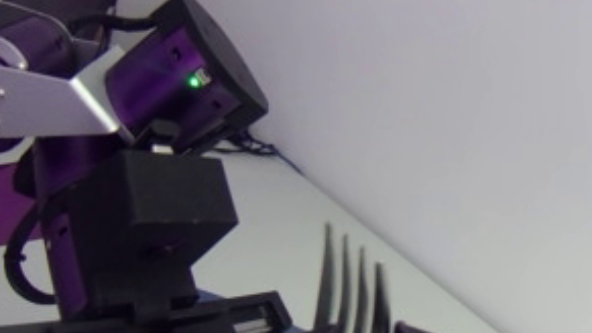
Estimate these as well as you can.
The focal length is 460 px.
Ranking the surface at (239, 21) and the surface at (385, 250) by distance from the camera, which comes out farther? Format: JSON
Answer: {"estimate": "surface at (239, 21)"}
Out of the surface at (462, 96) and the surface at (230, 21), which one is the farther away? Format: JSON
Answer: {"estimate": "surface at (230, 21)"}
So how far away from us is the surface at (273, 139) in this picture, in mm? Format: JSON
Answer: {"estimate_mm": 1203}
Not the pixel distance, the real one: how far is the surface at (230, 21) from the surface at (239, 21), in mm? Format: JSON
Answer: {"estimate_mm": 39}
Range to the surface at (422, 295), in mm? Format: JSON
Answer: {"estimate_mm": 798}
What's the spatial distance between the surface at (462, 96) and the surface at (273, 139), in mm? Format: JSON
Answer: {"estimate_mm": 542}
